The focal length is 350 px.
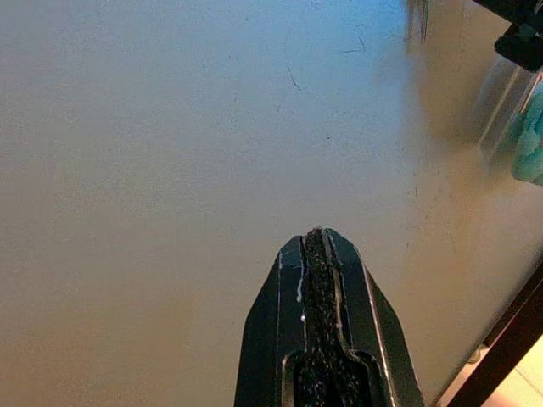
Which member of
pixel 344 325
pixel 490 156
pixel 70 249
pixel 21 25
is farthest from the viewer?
pixel 490 156

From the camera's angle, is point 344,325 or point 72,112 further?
point 72,112

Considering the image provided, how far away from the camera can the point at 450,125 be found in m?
0.325

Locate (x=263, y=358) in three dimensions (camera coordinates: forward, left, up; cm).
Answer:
(6.8, 0.2, -3.1)

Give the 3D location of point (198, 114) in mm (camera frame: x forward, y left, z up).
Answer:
(237, 52, 60)

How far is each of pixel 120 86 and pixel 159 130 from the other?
3.5cm

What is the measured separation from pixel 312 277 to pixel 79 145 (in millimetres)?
200

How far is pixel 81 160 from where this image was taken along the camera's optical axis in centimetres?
22.4

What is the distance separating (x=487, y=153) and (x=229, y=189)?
27.9 cm

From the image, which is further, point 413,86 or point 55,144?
point 413,86

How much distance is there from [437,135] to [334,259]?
28.6 cm

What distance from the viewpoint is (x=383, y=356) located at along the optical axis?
2.60 inches

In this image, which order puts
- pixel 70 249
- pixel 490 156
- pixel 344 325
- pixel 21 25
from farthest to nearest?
1. pixel 490 156
2. pixel 70 249
3. pixel 21 25
4. pixel 344 325

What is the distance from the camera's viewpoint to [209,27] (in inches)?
8.40

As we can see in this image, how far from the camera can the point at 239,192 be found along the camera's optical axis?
0.278m

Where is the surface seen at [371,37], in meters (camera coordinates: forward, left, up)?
(0.255, -0.072, 0.122)

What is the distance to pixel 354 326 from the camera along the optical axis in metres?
0.071

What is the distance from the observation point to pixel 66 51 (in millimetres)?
193

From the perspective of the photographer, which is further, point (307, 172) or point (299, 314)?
point (307, 172)

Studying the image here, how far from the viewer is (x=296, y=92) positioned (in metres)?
0.254

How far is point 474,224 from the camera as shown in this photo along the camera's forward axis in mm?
418

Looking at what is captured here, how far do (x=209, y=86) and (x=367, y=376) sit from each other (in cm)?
20.9

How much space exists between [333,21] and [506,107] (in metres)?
0.215
